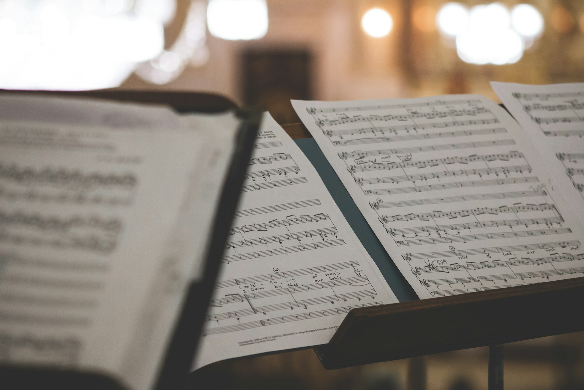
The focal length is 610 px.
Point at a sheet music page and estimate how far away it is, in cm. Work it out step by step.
Pixel: (286, 260)
Endpoints: (272, 349), (298, 148)
Size in pixels = √((298 - 272)² + (349 - 148)²) = 203 px
True size ≈ 22.0 cm
Depth = focal length · true size / size in pixels = 610 · 22.0 / 203 = 66.1 cm
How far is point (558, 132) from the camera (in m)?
0.710
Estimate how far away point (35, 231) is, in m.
0.576
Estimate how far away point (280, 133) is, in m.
0.693
